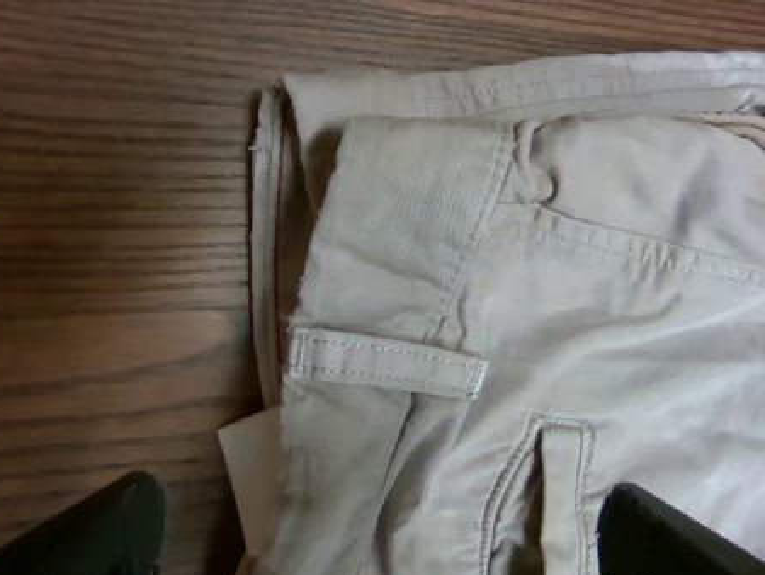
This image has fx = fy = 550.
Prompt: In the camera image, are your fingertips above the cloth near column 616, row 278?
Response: No.

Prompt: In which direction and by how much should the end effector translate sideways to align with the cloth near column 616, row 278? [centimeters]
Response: That's 8.0 centimeters to the right.

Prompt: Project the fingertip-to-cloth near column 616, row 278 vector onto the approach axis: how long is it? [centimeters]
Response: Around 10.7 centimeters to go.

